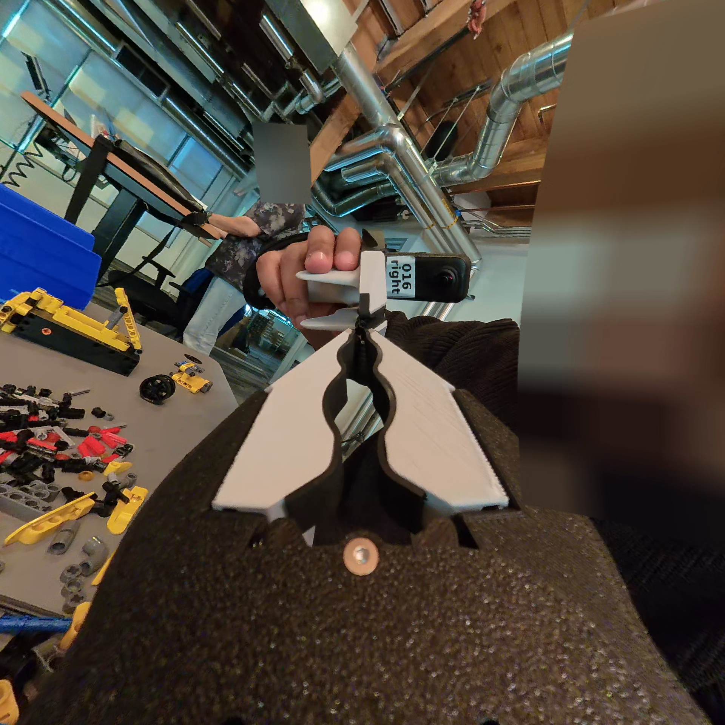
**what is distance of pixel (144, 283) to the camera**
roughly 2133 mm

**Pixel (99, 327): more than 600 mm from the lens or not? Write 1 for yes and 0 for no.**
0

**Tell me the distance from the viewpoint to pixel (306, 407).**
roughly 89 mm

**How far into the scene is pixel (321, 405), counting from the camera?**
roughly 90 mm

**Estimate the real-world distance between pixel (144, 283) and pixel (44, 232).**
roughly 2174 mm

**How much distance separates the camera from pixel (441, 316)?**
roughly 3273 mm

